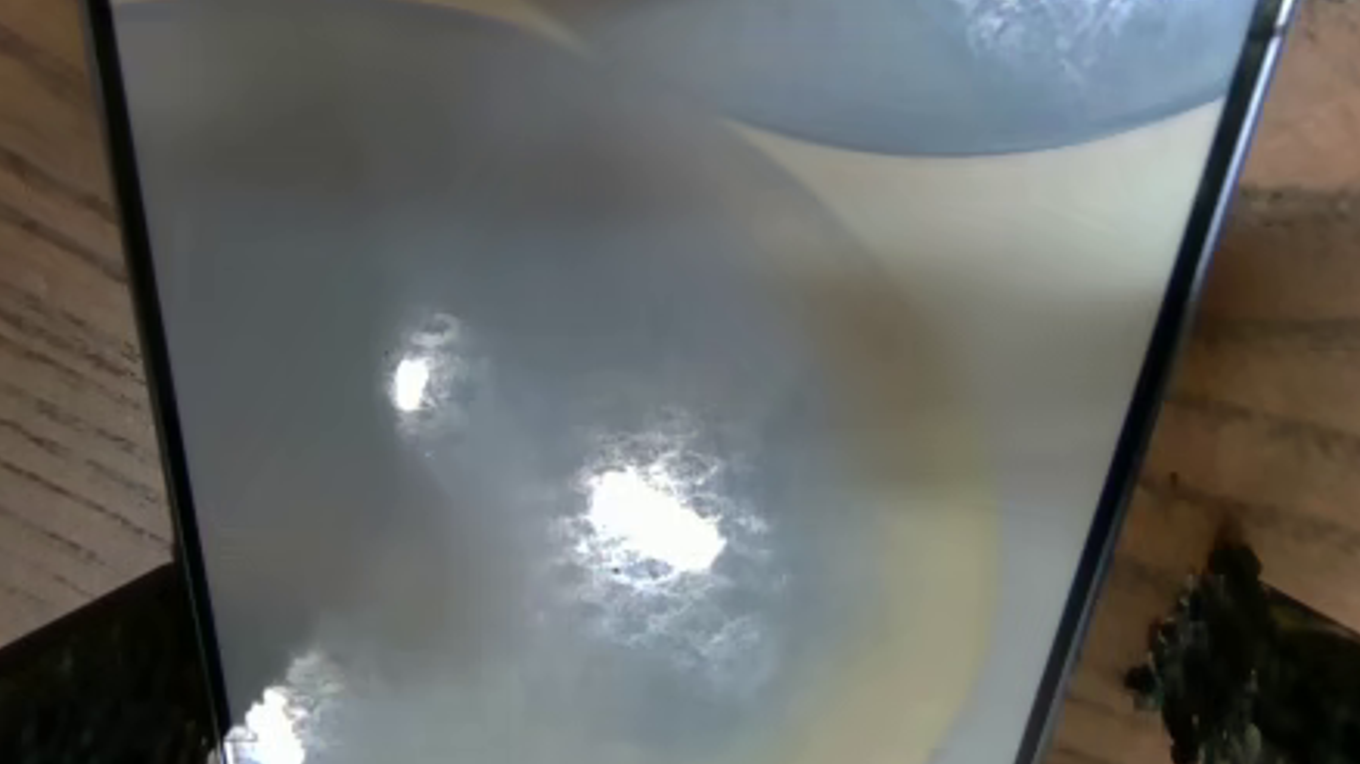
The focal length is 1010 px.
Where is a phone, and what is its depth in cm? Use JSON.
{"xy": [653, 268], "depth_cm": 7.5}
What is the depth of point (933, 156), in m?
0.071
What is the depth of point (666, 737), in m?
0.095
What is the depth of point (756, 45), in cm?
6.8
